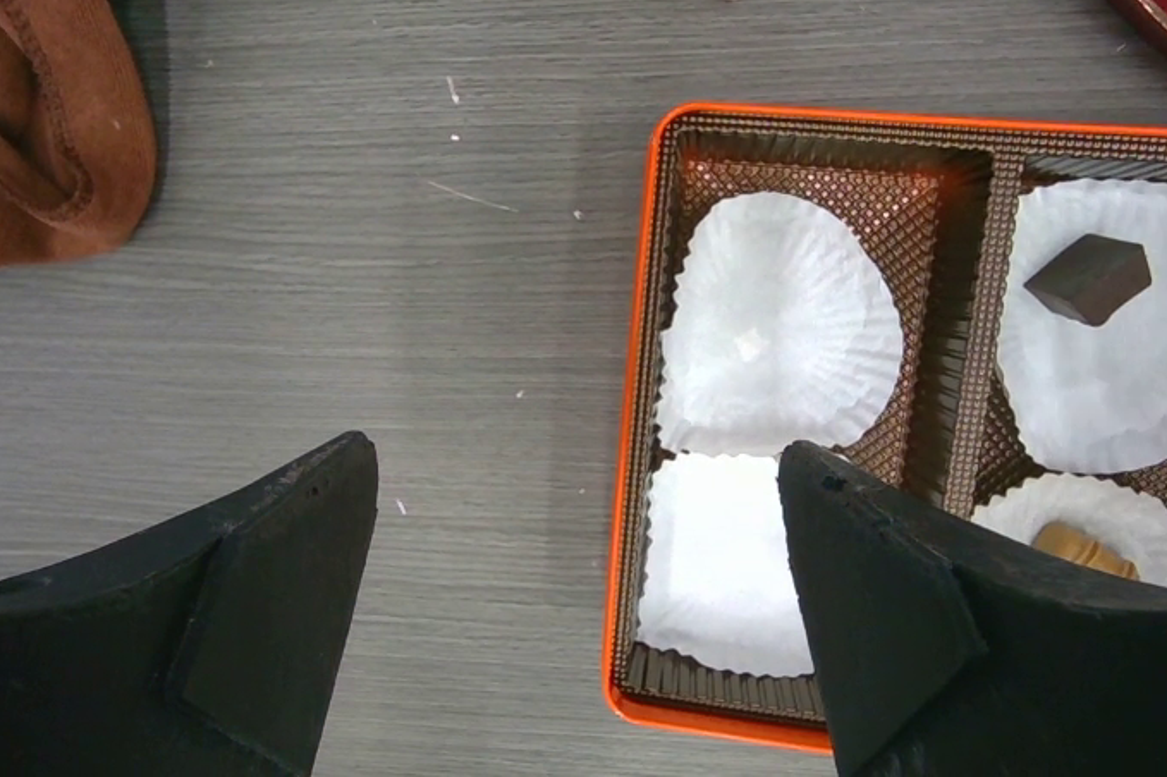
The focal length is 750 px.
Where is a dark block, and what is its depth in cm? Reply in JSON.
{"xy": [1090, 279], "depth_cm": 23.5}
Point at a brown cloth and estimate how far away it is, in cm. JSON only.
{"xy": [7, 145], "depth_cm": 27.8}
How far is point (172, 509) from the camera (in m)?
0.319
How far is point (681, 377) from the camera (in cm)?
27.1
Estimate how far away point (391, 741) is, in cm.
31.9
